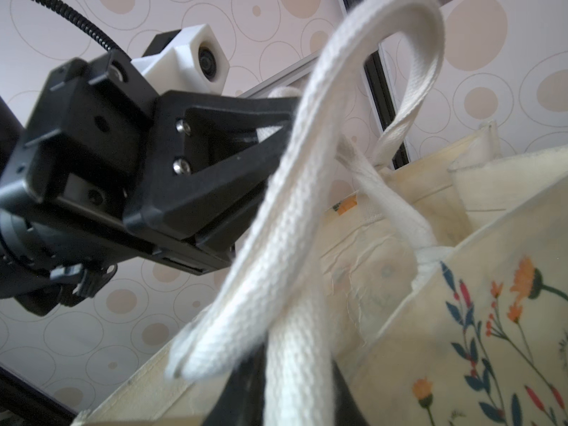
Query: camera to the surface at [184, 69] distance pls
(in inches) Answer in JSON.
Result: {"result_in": 5.8}
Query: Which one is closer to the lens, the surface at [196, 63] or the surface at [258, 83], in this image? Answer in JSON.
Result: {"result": "surface at [196, 63]"}
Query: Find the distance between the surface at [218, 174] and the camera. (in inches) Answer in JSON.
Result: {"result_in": 3.6}
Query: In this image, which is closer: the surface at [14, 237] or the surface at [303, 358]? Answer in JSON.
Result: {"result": "surface at [303, 358]"}
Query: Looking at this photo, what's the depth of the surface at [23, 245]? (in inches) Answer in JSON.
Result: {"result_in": 4.3}
